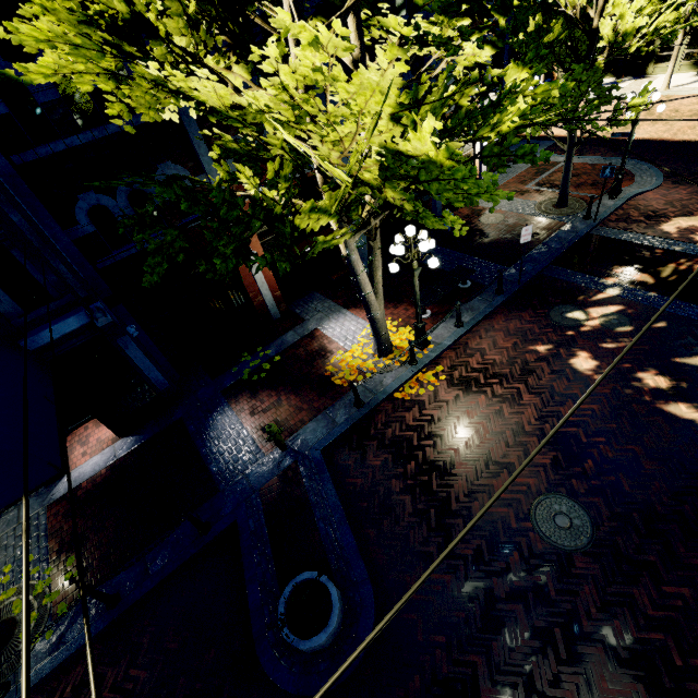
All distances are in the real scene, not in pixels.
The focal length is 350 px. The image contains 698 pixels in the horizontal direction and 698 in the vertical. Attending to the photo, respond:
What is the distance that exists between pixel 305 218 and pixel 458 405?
5.76 m

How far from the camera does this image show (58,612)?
7.00 m

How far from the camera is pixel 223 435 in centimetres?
941

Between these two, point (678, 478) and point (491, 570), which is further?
point (678, 478)

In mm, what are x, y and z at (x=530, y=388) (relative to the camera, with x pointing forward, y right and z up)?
(8609, 4480, -982)

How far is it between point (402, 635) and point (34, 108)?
12.3m

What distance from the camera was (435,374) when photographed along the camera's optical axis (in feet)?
31.4

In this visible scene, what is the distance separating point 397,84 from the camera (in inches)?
137

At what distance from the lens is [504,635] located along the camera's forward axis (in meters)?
5.48

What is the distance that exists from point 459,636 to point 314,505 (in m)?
3.38

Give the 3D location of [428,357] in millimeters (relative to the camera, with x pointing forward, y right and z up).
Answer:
(9883, 2239, -232)

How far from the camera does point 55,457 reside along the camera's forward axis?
19.1 ft

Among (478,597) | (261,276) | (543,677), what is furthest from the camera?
(261,276)

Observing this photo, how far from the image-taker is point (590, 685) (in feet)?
16.1

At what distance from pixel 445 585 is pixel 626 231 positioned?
13272 millimetres

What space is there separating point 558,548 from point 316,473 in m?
4.85

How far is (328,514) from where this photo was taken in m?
7.29

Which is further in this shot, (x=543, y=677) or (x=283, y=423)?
(x=283, y=423)

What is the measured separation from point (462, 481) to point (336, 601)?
3349mm

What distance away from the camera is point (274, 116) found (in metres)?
4.48

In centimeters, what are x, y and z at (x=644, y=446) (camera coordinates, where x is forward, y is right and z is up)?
(707, 598, -198)

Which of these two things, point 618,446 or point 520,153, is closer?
point 520,153

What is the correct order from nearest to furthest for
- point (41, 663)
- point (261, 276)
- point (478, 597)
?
point (478, 597) → point (41, 663) → point (261, 276)
